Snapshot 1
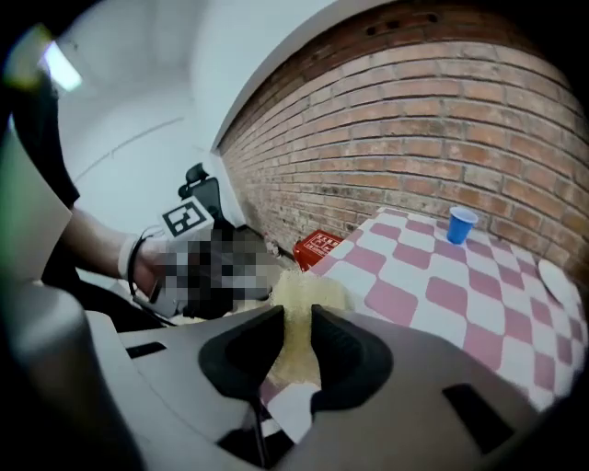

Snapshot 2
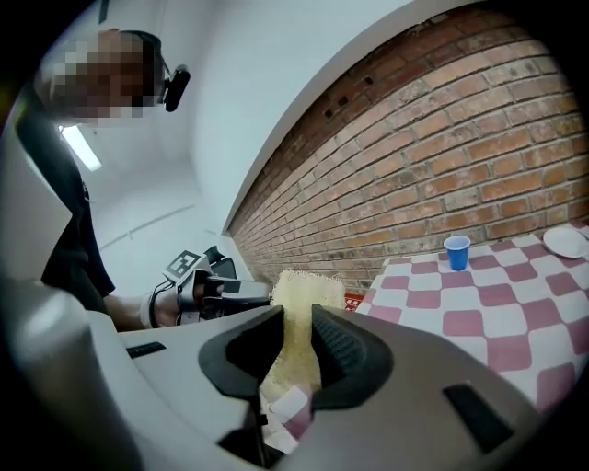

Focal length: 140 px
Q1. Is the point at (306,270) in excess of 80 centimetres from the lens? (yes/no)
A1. Yes.

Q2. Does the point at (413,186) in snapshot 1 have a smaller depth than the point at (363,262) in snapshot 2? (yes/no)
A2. Yes.

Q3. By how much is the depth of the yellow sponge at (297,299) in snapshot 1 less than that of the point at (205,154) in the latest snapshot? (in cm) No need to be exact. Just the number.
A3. 127

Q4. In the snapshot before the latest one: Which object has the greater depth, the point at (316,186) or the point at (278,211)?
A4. point at (278,211)

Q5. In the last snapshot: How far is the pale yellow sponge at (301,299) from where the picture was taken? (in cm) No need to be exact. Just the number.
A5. 12

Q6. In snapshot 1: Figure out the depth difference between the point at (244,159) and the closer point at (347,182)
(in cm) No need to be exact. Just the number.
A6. 73

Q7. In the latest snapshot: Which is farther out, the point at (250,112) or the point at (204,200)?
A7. point at (204,200)

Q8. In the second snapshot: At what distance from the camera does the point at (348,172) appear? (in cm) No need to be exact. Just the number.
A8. 51

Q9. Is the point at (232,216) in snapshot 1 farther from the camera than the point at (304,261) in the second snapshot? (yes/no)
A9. Yes.

